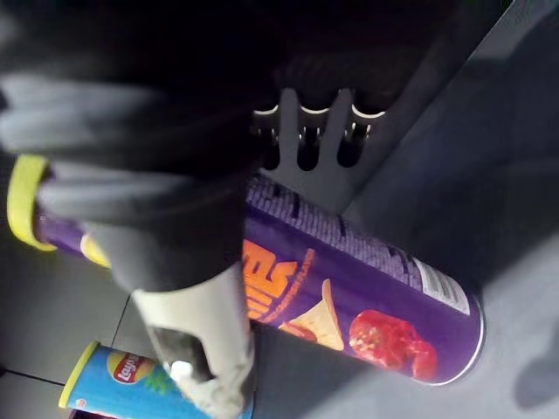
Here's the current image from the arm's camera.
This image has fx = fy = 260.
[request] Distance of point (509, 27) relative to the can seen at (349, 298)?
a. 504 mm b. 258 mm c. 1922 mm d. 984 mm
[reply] b
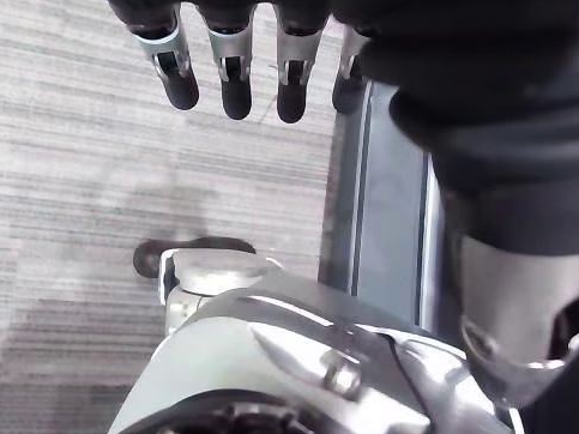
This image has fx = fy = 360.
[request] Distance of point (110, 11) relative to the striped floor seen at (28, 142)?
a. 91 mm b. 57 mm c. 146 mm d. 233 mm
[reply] d
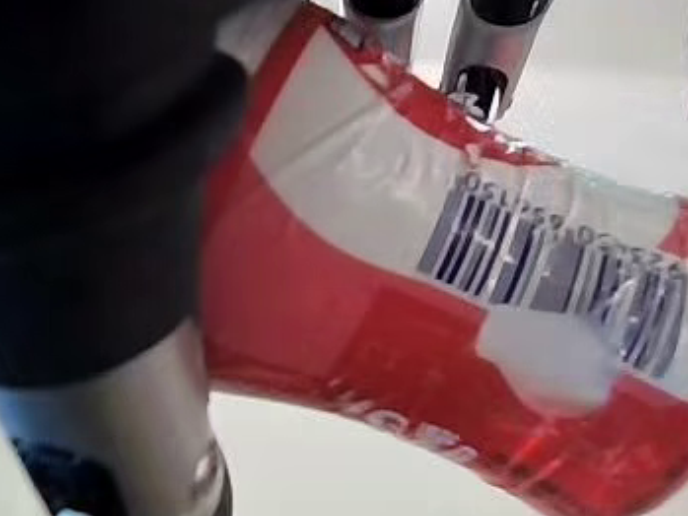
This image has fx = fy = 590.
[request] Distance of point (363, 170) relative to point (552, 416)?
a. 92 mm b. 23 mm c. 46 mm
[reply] c
